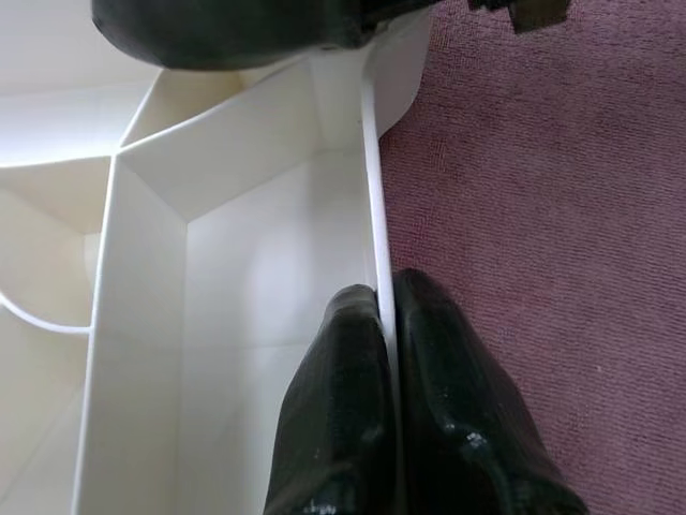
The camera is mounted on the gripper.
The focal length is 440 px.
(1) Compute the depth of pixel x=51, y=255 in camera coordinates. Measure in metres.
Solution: 0.177 m
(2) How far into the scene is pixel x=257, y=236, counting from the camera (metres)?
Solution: 0.163 m
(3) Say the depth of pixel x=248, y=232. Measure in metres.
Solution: 0.164 m
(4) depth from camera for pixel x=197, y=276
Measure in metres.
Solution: 0.161 m
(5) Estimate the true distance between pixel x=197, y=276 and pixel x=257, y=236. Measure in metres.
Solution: 0.026 m
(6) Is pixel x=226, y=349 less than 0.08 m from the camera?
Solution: no
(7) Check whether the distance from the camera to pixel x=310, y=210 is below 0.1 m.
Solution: no
